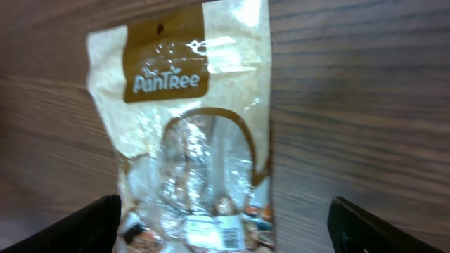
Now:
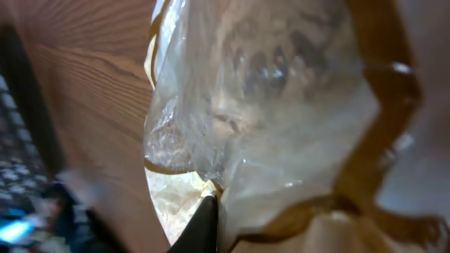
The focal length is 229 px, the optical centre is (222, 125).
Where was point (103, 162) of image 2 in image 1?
[58, 188]
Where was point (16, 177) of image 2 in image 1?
out of view
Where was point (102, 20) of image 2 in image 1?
[82, 57]
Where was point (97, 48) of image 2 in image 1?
[71, 79]
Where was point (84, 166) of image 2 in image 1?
[21, 202]
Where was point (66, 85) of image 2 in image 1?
[14, 114]
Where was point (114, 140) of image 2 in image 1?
[78, 162]
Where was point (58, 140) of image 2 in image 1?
out of view
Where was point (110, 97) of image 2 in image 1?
[80, 121]
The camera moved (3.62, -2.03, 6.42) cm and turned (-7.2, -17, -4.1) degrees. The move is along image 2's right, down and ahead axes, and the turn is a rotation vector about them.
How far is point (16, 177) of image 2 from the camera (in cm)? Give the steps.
Same point in image 1: out of view, so can't triangulate
Depth ≈ 46.2 cm
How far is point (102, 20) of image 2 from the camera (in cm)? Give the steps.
Same point in image 1: (82, 57)
Lens distortion: small
Without the rotation = (82, 57) rotated by (7.2, 17, 4.1) degrees = (165, 28)
Shift in x = 165 − 102 = 63 px
Pixels from centre = 165 − 222 = -57 px
Depth = (focal length × move right − pixels from centre × move ahead) ÷ shift = (229 × 3.62 − (-57) × 6.42) ÷ 63 = (828.98 − (-365.94)) ÷ 63 = 1194.92 ÷ 63 = 19.0 cm
